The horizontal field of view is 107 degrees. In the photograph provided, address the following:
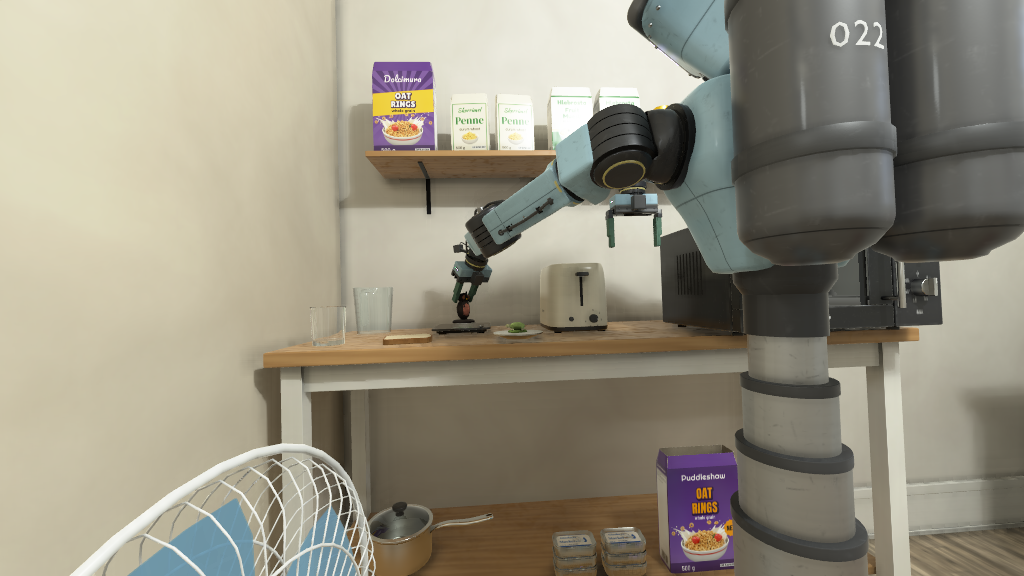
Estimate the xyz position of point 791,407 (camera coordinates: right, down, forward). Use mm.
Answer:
(383, 164, 523)

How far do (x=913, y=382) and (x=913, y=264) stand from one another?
1069 mm

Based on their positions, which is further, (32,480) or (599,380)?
(599,380)

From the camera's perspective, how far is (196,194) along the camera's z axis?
0.685m

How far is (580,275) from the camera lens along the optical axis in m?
1.007

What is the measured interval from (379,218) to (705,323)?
1.099 meters

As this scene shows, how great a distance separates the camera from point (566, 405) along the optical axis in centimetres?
140.4

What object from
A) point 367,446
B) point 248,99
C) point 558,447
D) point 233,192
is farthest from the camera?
point 558,447

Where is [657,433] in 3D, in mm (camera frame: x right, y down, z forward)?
(543, 543, 1425)

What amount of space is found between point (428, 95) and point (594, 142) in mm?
847

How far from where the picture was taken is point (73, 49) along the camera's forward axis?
48.4cm

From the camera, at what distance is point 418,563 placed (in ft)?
3.295

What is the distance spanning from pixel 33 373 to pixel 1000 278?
274.5cm

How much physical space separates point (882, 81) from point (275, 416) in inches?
46.98

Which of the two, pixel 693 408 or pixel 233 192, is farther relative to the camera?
pixel 693 408

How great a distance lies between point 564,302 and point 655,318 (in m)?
0.574

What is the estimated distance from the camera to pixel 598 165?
21.82 inches

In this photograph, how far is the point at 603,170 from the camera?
0.557m

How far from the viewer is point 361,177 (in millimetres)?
1373

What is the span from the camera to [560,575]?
948 mm

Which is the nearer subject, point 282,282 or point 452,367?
point 452,367

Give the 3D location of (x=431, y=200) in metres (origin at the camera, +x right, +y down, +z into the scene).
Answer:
(-0.293, -0.318, 1.388)

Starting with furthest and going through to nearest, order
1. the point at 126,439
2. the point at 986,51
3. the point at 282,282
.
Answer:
the point at 282,282, the point at 126,439, the point at 986,51
